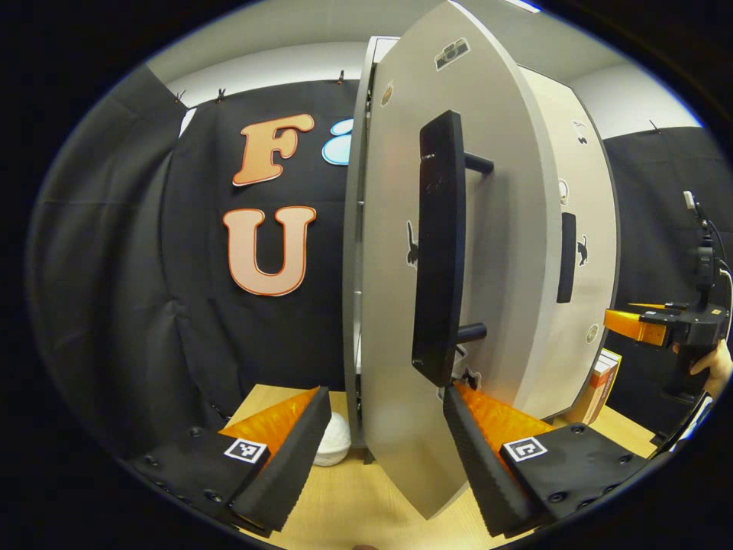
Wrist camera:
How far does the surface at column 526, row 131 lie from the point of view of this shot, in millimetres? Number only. 82
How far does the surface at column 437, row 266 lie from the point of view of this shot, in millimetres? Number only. 115
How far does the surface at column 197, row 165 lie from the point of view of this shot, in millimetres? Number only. 663
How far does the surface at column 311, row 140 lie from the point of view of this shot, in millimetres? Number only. 697
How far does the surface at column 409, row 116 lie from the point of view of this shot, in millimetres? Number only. 199
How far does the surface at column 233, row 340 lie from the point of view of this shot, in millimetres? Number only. 773
